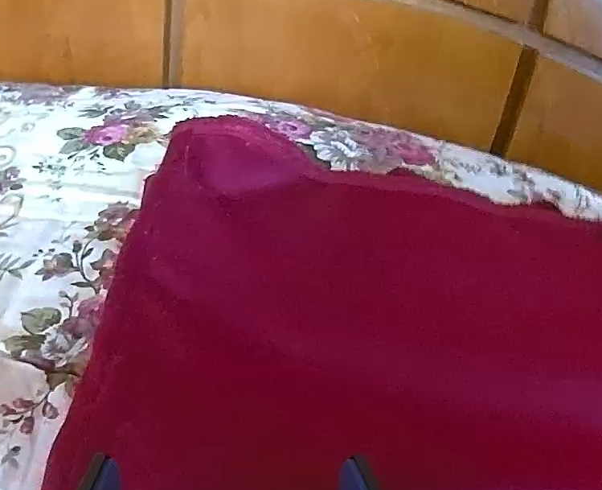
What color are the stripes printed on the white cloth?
The white cloth isn't striped; it has a pattern of flowers and leaves.

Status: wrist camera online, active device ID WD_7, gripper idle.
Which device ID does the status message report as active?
WD_7

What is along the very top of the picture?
It is an orange-brown surface divided into panels, like wood or tile.

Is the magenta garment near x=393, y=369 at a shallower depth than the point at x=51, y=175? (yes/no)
Yes

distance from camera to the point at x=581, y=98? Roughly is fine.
492 mm

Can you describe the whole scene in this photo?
A large piece of deep magenta-red fabric lies spread over a white cloth printed with flowers and leaves. Behind it is an orange-brown paneled surface with darker dividing lines. Two dark tips, probably the gripper's, poke in at the bottom edge.

